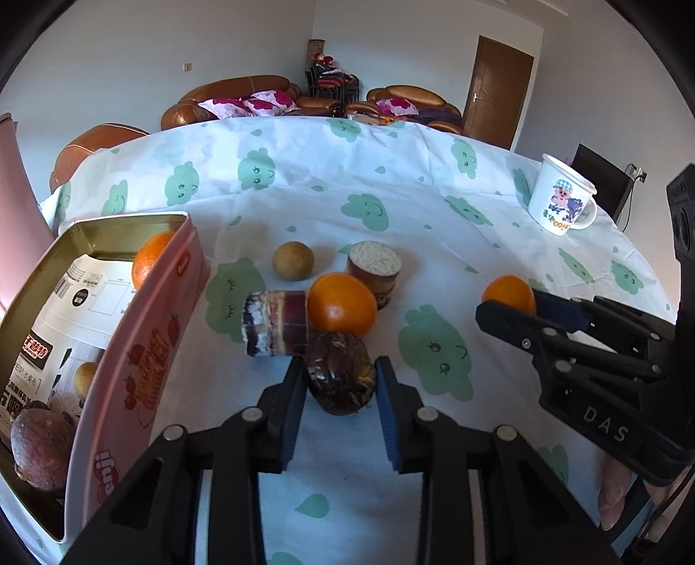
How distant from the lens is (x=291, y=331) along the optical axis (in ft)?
0.384

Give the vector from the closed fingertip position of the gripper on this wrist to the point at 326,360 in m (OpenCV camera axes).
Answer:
(-0.005, -0.009, -0.026)

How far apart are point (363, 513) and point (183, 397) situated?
106mm

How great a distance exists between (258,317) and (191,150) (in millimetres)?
279

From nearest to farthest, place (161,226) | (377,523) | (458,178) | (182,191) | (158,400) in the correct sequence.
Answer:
1. (377,523)
2. (158,400)
3. (161,226)
4. (182,191)
5. (458,178)

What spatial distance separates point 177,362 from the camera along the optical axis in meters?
0.129

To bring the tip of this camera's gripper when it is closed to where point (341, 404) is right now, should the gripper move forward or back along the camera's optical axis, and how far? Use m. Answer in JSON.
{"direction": "back", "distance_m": 0.028}

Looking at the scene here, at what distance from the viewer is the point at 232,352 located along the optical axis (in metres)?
0.136

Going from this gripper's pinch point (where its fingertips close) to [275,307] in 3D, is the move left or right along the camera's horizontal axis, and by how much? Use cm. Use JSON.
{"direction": "left", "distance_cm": 3.0}

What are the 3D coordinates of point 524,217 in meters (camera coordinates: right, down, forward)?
(0.267, -0.115, 0.302)

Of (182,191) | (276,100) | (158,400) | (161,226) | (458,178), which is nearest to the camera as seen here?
(158,400)

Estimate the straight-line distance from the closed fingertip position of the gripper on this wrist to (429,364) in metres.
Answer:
0.053

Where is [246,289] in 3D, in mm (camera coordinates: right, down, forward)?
(-61, -5, 166)

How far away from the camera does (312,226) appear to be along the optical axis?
21.7cm

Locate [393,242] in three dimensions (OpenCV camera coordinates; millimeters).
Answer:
(45, -45, 215)

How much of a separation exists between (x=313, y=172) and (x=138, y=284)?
23.0cm

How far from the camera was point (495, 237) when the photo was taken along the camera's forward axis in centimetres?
24.5

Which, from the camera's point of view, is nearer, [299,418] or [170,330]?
[299,418]

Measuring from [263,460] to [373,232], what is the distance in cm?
19.4

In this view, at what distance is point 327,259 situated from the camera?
193mm

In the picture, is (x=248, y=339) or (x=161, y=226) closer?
(x=248, y=339)

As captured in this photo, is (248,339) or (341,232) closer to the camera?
(248,339)

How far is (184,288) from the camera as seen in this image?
14.0cm

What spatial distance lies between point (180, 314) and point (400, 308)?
0.138 m

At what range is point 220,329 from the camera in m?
0.145

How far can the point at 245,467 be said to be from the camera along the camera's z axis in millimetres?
55

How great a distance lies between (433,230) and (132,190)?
0.347 metres
